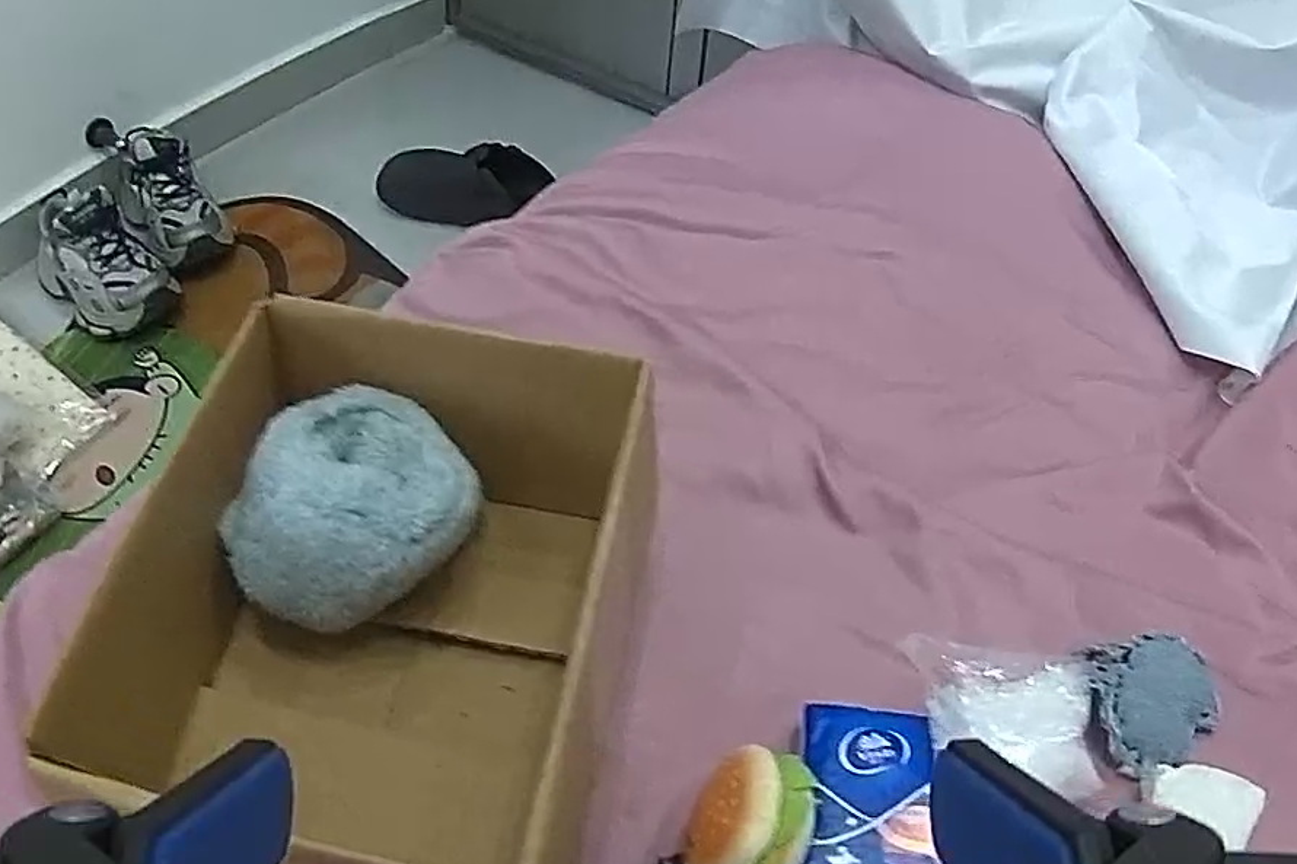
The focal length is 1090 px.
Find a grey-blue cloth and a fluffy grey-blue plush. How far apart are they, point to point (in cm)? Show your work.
Grey-blue cloth: at (1157, 697), depth ~ 37.1 cm
Fluffy grey-blue plush: at (349, 529), depth ~ 35.8 cm
Difference across the image ~ 30.2 cm
Depth difference = 37.1 - 35.8 = 1.3 cm
Straight-line distance = sqrt(difference across the image**2 + depth difference**2) = sqrt(30.2**2 + 1.3**2) = 30.2 cm
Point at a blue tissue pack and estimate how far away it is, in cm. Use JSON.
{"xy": [870, 806], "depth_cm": 34.7}
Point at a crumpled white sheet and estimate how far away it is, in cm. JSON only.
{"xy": [1067, 5], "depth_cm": 69.2}
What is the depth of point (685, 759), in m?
0.38
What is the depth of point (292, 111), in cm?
150.5
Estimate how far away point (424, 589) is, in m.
0.42
